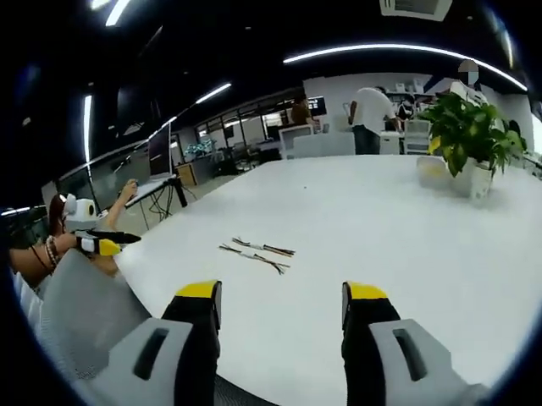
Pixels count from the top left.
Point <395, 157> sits 829 mm from the camera.
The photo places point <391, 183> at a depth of 529 mm.
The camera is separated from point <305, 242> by 352 mm.
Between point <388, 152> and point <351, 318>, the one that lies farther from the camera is point <388, 152>.
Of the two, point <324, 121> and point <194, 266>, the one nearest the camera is point <194, 266>.
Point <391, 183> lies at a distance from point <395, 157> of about 452 mm.
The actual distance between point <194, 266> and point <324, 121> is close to 3585 mm.
